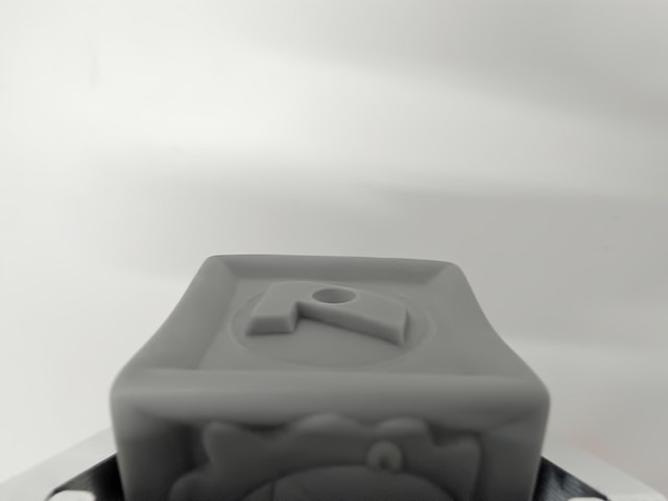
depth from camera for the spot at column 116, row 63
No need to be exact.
about 17 centimeters
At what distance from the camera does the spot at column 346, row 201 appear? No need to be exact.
about 19 centimeters
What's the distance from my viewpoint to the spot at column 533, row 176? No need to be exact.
about 18 centimeters
